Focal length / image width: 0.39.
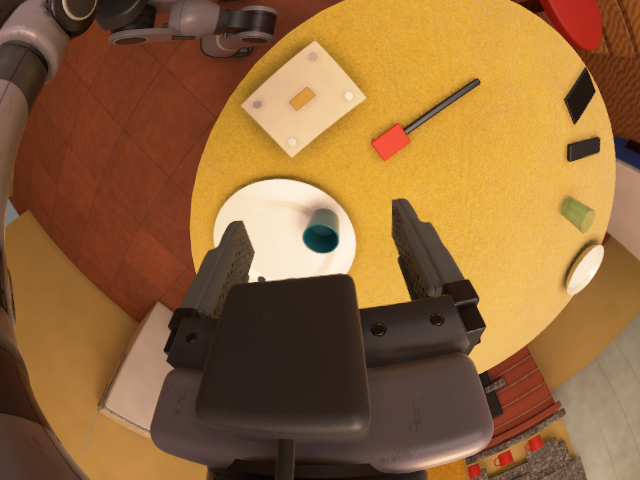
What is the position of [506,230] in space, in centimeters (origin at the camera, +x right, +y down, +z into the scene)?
(43.3, -2.2, 45.8)

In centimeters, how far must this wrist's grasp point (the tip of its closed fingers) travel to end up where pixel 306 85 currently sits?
24.5

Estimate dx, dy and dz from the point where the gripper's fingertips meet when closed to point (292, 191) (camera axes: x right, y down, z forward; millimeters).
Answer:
(-45, -73, 248)

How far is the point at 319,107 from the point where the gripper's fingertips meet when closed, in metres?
0.23

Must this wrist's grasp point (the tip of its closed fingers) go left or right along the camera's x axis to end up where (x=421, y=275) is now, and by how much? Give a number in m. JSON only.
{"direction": "right", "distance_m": 0.043}

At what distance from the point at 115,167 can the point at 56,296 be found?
4.462 feet

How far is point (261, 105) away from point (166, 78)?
1020 mm

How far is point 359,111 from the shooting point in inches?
13.62

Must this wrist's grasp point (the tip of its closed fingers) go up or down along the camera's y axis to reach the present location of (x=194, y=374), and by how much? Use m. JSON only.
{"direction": "down", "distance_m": 0.048}

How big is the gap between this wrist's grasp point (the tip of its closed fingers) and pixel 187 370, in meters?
0.12

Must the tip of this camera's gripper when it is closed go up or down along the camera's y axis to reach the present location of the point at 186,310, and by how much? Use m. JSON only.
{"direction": "down", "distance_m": 0.039}

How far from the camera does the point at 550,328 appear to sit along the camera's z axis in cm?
149.6

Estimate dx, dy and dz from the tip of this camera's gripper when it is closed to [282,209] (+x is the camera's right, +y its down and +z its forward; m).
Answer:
(-0.065, -0.046, 0.272)

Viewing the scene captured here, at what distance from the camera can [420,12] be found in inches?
9.74

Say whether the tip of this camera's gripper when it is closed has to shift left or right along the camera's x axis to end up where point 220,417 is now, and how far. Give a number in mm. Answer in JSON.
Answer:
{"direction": "left", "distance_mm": 16}

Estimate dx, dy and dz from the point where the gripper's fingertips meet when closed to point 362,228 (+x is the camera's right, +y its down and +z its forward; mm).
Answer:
(81, -13, 299)

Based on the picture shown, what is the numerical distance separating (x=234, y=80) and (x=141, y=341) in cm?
169.3

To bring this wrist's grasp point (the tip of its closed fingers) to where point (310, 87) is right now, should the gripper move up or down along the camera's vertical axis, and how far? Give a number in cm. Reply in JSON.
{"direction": "up", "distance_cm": 20.1}

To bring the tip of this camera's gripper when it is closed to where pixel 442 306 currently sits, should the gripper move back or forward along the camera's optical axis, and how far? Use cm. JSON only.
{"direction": "back", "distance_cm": 9.1}

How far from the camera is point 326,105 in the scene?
1.011 feet
